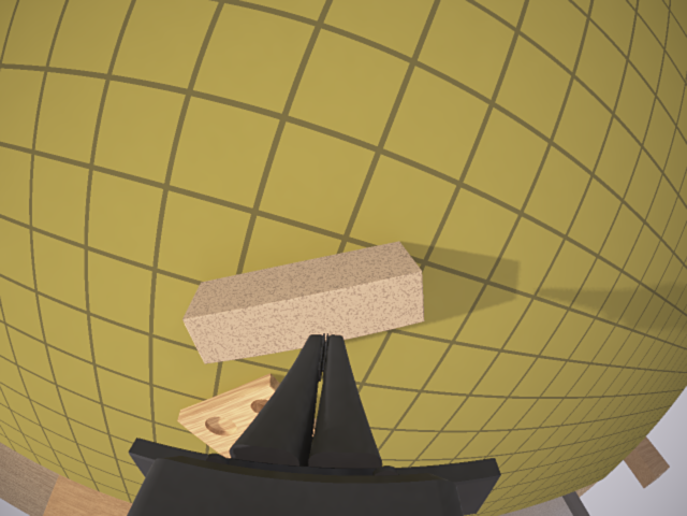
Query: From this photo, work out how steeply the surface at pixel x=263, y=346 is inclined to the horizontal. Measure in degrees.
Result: Approximately 0 deg.
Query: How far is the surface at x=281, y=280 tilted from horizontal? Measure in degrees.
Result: Approximately 90 deg.
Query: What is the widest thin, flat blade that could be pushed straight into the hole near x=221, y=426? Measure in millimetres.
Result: Approximately 27mm.
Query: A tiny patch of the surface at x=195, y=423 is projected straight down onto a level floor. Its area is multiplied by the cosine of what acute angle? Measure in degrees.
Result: Approximately 0 deg.
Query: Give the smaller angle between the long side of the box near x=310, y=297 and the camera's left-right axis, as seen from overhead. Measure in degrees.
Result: Approximately 9 deg.
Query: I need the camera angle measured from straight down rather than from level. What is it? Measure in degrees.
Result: Approximately 25 deg.
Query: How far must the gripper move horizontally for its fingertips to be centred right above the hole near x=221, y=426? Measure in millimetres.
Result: Approximately 162mm.
